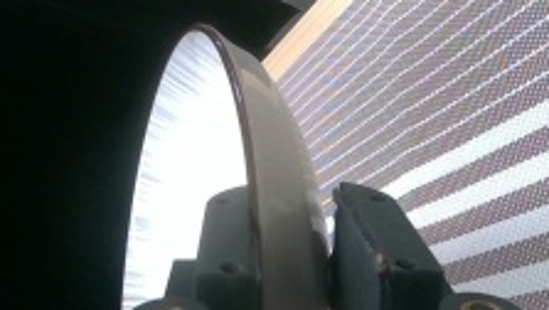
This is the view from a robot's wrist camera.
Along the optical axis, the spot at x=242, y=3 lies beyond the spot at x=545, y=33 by 1.3 m.
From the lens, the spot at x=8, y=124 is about 1.4 m away.
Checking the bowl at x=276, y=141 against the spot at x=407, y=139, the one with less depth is the bowl at x=276, y=141.
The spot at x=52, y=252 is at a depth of 1.4 m.
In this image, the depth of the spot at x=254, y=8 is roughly 1.5 m.
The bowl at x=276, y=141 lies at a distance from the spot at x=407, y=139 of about 0.2 m.
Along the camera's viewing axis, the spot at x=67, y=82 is 1.5 m out.
